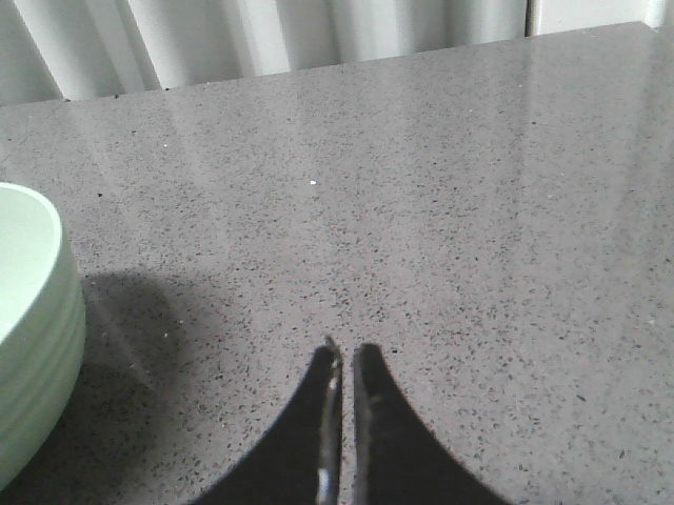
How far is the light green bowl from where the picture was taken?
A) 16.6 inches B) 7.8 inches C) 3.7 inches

B

